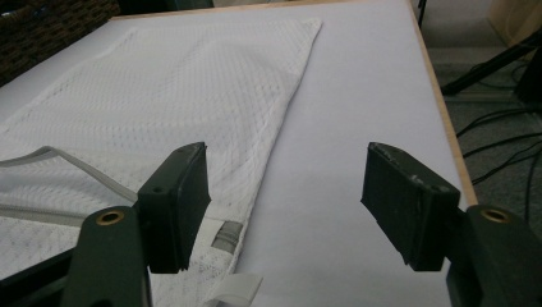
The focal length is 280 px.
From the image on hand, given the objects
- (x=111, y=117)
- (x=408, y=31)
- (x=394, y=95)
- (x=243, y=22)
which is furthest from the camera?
(x=243, y=22)

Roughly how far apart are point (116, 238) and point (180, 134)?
6.66 inches

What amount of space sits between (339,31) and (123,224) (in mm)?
319

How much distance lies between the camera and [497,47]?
1.42 metres

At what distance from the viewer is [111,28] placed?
45.1 cm

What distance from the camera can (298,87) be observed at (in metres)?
0.25

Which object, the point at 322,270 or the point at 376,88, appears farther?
the point at 376,88

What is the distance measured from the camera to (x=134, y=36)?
1.327 ft

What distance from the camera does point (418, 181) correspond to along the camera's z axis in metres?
0.07

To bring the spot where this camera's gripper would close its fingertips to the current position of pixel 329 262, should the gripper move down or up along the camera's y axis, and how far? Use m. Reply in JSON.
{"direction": "down", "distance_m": 0.050}

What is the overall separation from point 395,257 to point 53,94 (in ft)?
1.22

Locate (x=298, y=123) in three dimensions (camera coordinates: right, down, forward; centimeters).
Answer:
(2.2, -2.3, 22.0)

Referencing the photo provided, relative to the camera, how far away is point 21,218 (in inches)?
7.09

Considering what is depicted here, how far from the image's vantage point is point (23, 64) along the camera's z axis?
36.7 cm

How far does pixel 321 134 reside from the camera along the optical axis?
207 millimetres

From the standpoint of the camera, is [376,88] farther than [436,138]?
Yes

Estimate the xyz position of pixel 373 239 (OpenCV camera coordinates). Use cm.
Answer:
(5.4, 4.6, 14.6)

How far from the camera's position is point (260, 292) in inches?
5.47

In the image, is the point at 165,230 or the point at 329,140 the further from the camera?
the point at 329,140

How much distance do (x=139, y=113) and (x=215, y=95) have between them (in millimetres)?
72

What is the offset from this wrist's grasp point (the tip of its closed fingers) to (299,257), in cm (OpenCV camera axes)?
(0.7, 4.9, 3.5)

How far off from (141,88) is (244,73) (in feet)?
0.36

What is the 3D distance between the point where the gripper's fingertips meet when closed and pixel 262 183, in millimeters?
77

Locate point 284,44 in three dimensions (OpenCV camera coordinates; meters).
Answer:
(0.016, -0.123, 0.313)

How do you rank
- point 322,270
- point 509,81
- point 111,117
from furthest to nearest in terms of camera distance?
point 509,81 → point 111,117 → point 322,270

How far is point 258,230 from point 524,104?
1498 millimetres

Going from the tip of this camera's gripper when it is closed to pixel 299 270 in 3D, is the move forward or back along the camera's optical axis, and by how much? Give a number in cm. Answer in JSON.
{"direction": "forward", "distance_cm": 3.1}
